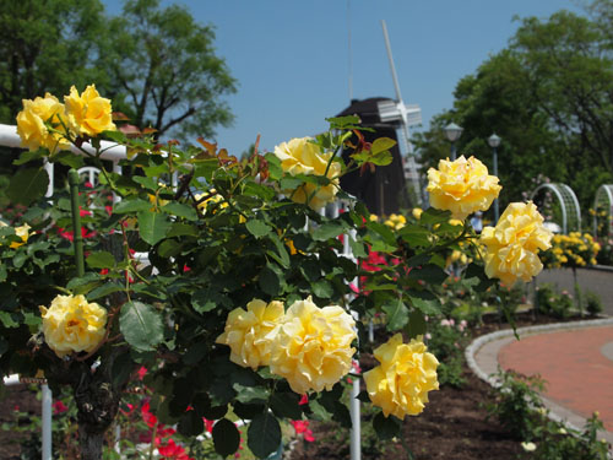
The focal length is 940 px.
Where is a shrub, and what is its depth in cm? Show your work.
Pixel: (516, 402)
Opposite edges: (514, 371), (519, 438)
Apparent size = sqrt((519 - 514)^2 + (438 - 371)^2) = 67 px
Actual size ≈ 33.0 cm
Depth = focal length * actual size / apparent size = 940 * 33.0 / 67 = 463.0 cm
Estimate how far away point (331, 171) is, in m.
3.414
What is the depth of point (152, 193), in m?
3.429
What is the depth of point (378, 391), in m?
3.373
